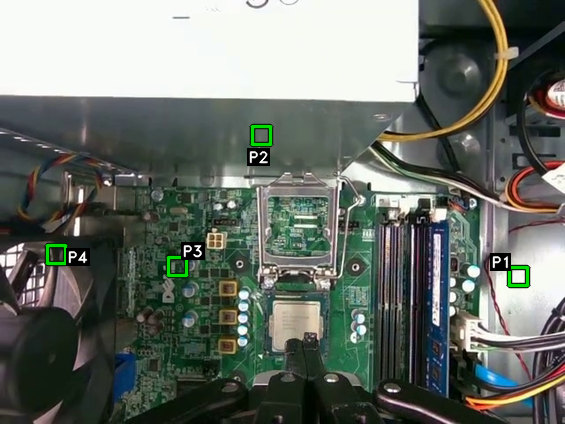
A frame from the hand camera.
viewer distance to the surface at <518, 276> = 236 mm.
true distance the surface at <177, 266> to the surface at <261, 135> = 135 mm.
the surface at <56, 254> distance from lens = 146 mm.
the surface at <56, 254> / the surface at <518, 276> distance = 273 mm.
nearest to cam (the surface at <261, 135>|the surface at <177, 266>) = The surface at <261, 135>.
